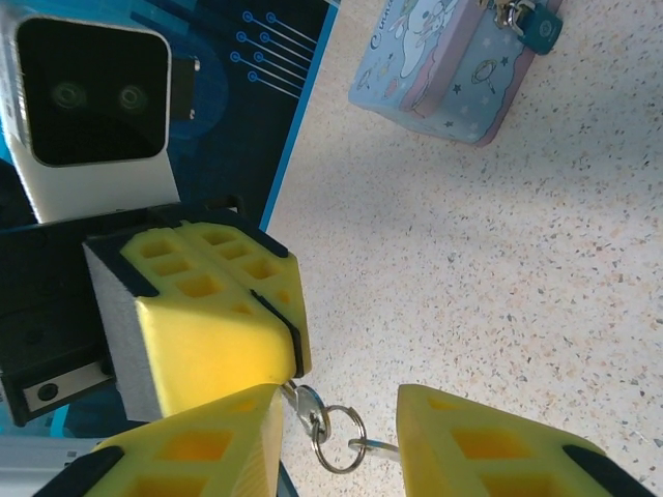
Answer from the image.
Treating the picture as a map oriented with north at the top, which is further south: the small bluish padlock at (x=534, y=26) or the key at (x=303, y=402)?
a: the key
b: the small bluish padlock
a

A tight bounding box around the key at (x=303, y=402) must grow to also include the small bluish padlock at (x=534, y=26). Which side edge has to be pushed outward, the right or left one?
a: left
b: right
b

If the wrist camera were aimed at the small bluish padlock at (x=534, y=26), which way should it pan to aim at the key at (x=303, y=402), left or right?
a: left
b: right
a

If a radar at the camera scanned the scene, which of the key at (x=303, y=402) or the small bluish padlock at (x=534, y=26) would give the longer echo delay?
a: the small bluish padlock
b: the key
a

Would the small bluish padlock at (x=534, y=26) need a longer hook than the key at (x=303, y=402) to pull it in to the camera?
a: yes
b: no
a

